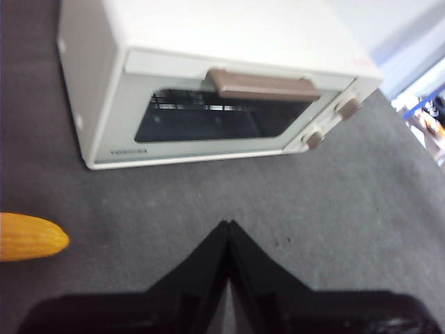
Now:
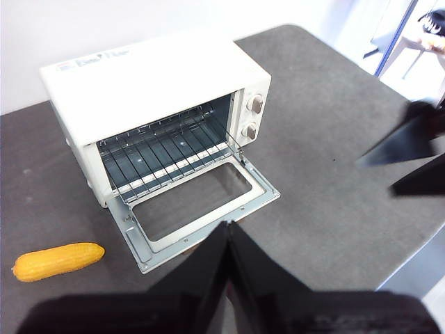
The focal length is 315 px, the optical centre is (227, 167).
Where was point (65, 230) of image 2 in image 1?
[8, 183]
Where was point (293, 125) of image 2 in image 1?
[338, 151]
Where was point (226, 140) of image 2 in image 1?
[276, 138]
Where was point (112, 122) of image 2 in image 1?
[187, 32]
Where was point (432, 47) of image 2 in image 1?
[428, 127]
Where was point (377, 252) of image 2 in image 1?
out of view
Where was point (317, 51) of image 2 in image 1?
hidden
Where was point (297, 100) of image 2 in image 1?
[343, 124]
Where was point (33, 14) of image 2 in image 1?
out of view
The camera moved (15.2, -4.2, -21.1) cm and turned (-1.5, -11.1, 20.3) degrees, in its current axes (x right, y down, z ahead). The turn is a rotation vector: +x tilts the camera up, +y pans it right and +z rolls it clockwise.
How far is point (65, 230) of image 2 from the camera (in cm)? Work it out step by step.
Match in image 1: (8, 183)
Lens distortion: small
Without the rotation = (8, 183) rotated by (1.5, 11.1, -20.3) degrees = (103, 231)
Parallax in x = 103 - 65 = 38 px
Pixels from centre = 103 - 227 = -124 px
Depth = (focal length × move right - pixels from centre × move ahead) / parallax = (315 × 15.2 - (-124) × (-21.1)) / 38 = (4788 - 2616.4) / 38 = 2171.6 / 38 = 57.1 cm
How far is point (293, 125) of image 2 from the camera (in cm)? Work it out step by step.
Match in image 1: (338, 151)
Lens distortion: small
Without the rotation = (338, 151) rotated by (1.5, 11.1, -20.3) degrees = (396, 89)
Parallax in x = 396 - 293 = 103 px
Pixels from centre = 396 - 227 = 169 px
Depth = (focal length × move right - pixels from centre × move ahead) / parallax = (315 × 15.2 - 169 × (-21.1)) / 103 = (4788 - (-3565.9)) / 103 = 8353.9 / 103 = 81.1 cm
